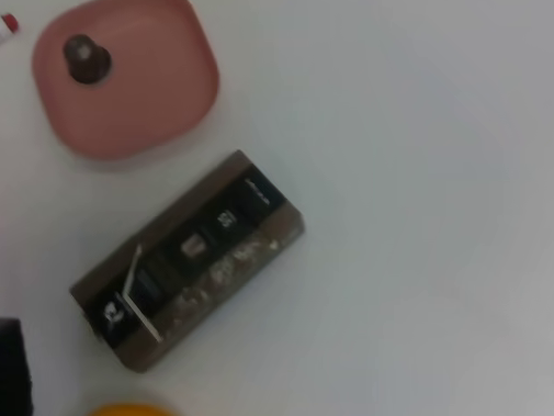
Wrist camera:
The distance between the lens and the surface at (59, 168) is 0.498 metres.
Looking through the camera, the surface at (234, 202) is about 0.440 metres away.
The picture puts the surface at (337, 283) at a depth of 0.448 metres.
